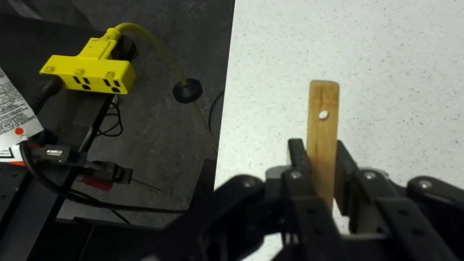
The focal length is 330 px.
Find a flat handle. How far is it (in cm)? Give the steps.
Position in the image: (322, 129)
Opposite edges: (306, 145), (337, 146)
Apparent size = √((337 − 306)² + (146 − 145)²) = 31 px
True size ≈ 1.3 cm
Depth = focal length × true size / apparent size = 330 × 1.3 / 31 = 13.8 cm
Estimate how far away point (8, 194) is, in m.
0.376
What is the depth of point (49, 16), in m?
1.217
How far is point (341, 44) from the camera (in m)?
0.400
